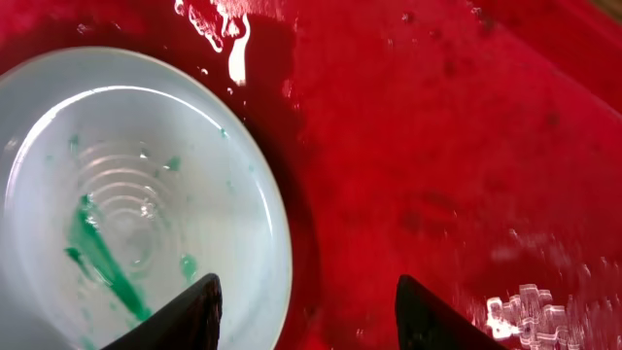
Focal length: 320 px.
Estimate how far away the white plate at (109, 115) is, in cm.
16.1
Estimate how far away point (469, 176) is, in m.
0.138
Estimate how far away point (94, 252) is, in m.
0.166
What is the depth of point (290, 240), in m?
0.152
